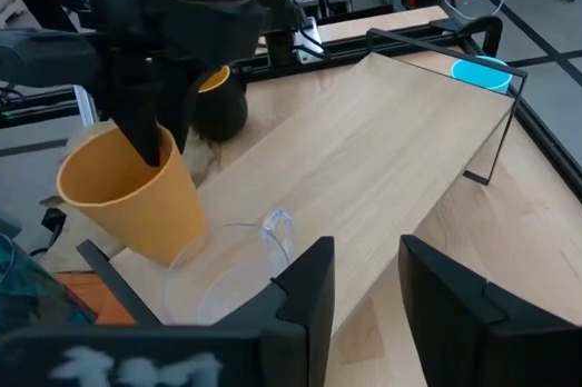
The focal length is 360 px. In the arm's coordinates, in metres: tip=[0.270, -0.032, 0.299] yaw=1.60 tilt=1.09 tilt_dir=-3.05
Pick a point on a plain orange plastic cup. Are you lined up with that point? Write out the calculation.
Plain orange plastic cup: at (137, 198)
Where the gripper would land if lowered straight down: (378, 386)
Error right in the picture ≈ -0.145 m
Error up in the picture ≈ 0.090 m
Picture right, in the arm's axes = (cos(yaw), sin(yaw)) = (cos(1.60), sin(1.60)) = (-0.029, 1.000)
Picture up, in the arm's axes = (-sin(yaw), cos(yaw)) = (-1.000, -0.029)
Move = error right × picture right + error up × picture up = -0.145 × (-0.029, 1.000) + 0.090 × (-1.000, -0.029) = (-0.086, -0.148) m
Target = tip + move = (0.270, -0.032) + (-0.086, -0.148) = (0.184, -0.180) m
Distance to move = √((-0.086)² + (-0.148)²) = 0.171 m
Lined up (within 0.02 m)? 0.171 ≥ 0.02, so no
